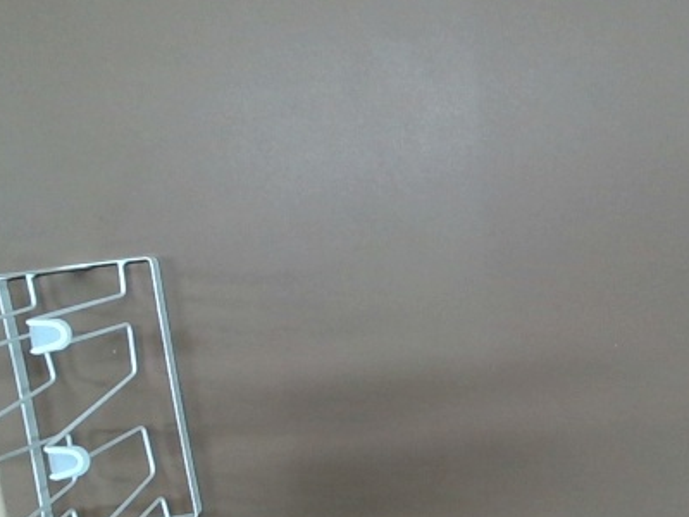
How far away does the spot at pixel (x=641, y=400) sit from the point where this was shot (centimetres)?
54.1 cm

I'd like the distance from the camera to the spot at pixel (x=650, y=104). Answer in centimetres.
52.7 cm

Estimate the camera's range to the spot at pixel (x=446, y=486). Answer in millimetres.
558 mm

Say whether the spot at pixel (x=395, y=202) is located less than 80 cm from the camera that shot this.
yes

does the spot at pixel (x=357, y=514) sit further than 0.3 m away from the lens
yes

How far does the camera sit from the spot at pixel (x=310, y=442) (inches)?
22.2 in

